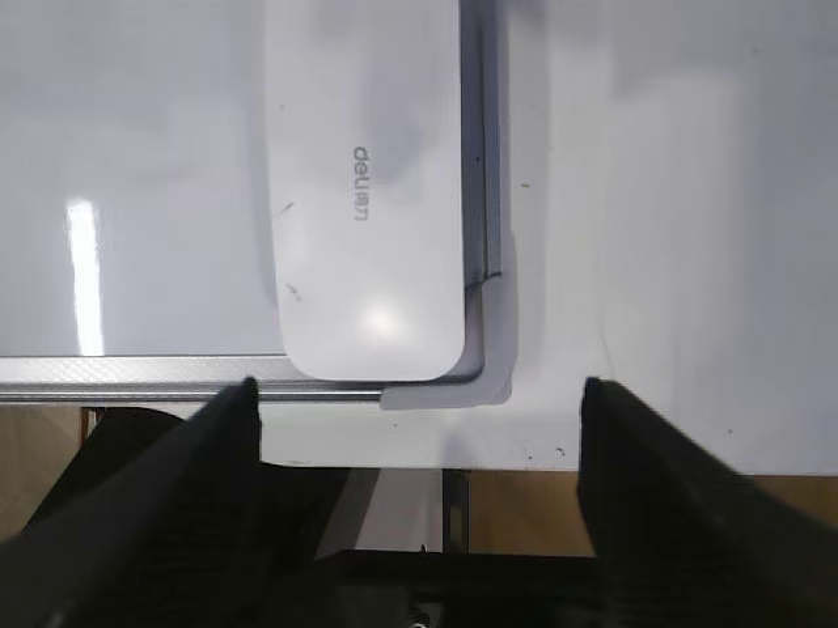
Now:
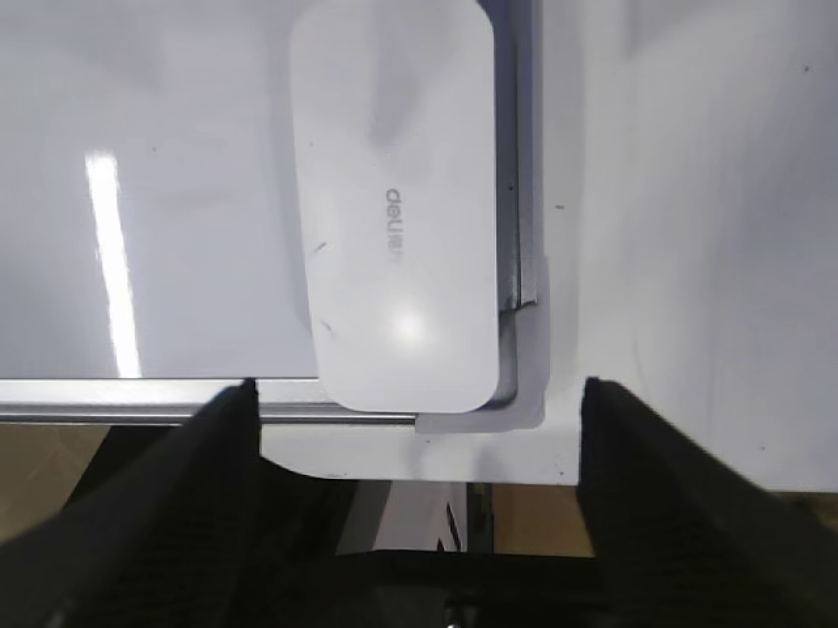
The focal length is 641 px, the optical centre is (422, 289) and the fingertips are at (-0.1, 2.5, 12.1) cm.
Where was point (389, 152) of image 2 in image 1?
[358, 115]
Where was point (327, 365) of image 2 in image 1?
[292, 330]
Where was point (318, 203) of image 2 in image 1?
[286, 162]
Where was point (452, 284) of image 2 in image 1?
[418, 243]
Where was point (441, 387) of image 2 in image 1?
[406, 351]
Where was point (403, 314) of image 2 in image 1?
[369, 278]
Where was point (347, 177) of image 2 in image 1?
[316, 135]
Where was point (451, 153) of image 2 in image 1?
[418, 111]
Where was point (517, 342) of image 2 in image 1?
[484, 313]
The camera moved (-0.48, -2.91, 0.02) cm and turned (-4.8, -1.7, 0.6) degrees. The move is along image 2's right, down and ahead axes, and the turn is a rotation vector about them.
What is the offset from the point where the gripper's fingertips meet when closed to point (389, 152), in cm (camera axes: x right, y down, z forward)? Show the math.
Same point in image 1: (358, 115)
Lens distortion: small
With the camera's turn undone = (358, 115) rotated by (4.8, 1.7, -0.6) degrees = (374, 57)
Shift in y = 57 - 152 = -95 px
Pixels from centre = 57 - 289 = -232 px
Depth = (focal length × move down - pixels from centre × move ahead) / shift = (641 × (-2.91) - (-232) × 0.02) / (-95) = (-1865.31 - (-4.64)) / (-95) = -1860.67 / (-95) = 19.6 cm
Right of the camera = (x - centre x) × depth / focal length = (389 - 422) × 19.6 / 641 = -1.0 cm
Down from the camera = (y - centre y) × depth / focal length = (152 - 289) × 19.6 / 641 = -4.2 cm
Offset = (right, down, depth) - fingertips = (-1.0, -4.2, 19.6) - (-0.1, 2.5, 12.1) = (-0.9, -6.7, 7.5) cm
Between the fingers? no
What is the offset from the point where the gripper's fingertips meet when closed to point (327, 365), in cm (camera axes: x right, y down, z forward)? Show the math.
Same point in image 1: (292, 330)
Lens distortion: small
With the camera's turn undone = (292, 330) rotated by (4.8, 1.7, -0.6) degrees = (312, 277)
Shift in y = 277 - 365 = -88 px
Pixels from centre = 277 - 289 = -12 px
Depth = (focal length × move down - pixels from centre × move ahead) / shift = (641 × (-2.91) - (-12) × 0.02) / (-88) = (-1865.31 - (-0.24)) / (-88) = -1865.07 / (-88) = 21.2 cm
Right of the camera = (x - centre x) × depth / focal length = (327 - 422) × 21.2 / 641 = -3.1 cm
Down from the camera = (y - centre y) × depth / focal length = (365 - 289) × 21.2 / 641 = 2.5 cm
Offset = (right, down, depth) - fingertips = (-3.1, 2.5, 21.2) - (-0.1, 2.5, 12.1) = (-3.0, 0.0, 9.1) cm
Between the fingers? no
